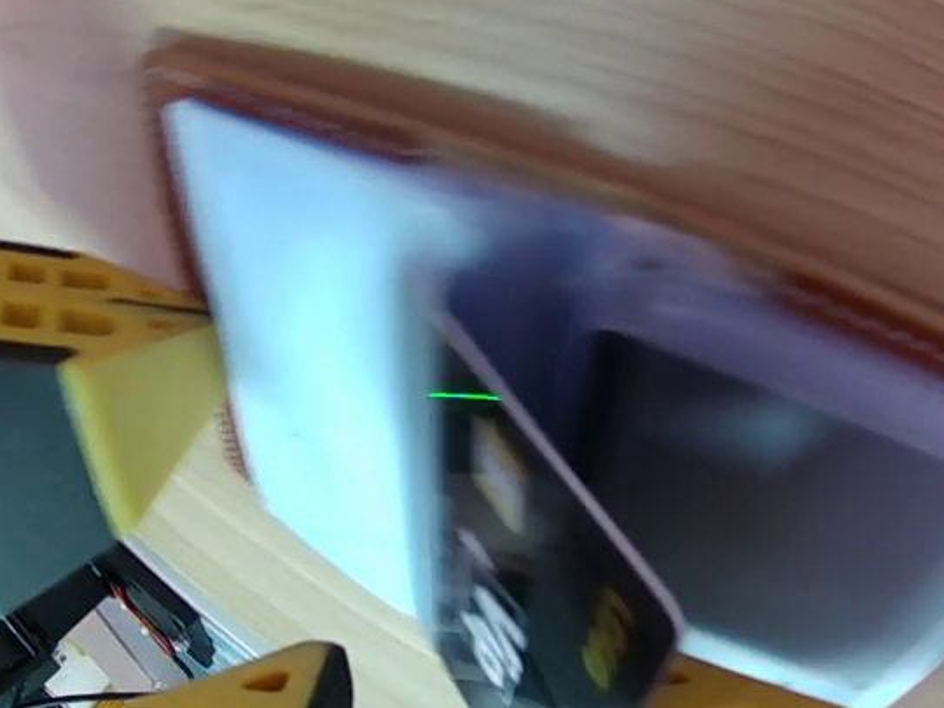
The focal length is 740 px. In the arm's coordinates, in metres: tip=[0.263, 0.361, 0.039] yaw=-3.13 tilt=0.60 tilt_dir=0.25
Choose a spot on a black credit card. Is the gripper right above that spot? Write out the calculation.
Black credit card: at (560, 630)
Where the gripper would land: (580, 522)
Offset right in the image ≈ 0.011 m (measured parallel to the ground, though from here the point appears left of the landing spot)
Offset up in the image ≈ 0.021 m (measured parallel to the ground, though from here the point appears below the landing spot)
Image right, in the arm's axes = (cos(yaw), sin(yaw)) = (cos(-3.13), sin(-3.13)) = (-1.000, -0.012)
Image up, in the arm's axes = (-sin(yaw), cos(yaw)) = (0.012, -1.000)
Move = offset right × image right + offset up × image up = 0.011 × (-1.000, -0.012) + 0.021 × (0.012, -1.000) = (-0.011, -0.021) m
Goal = tip + move = (0.263, 0.361) + (-0.011, -0.021) = (0.252, 0.340) m
Distance to move = √((-0.011)² + (-0.021)²) = 0.024 m
Lined up (within 0.02 m)? 0.024 ≥ 0.02, so no
